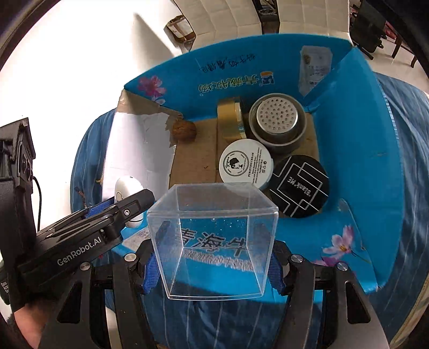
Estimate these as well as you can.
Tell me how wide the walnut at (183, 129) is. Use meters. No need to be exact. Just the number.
0.04

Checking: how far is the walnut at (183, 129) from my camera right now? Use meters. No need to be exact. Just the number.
0.25

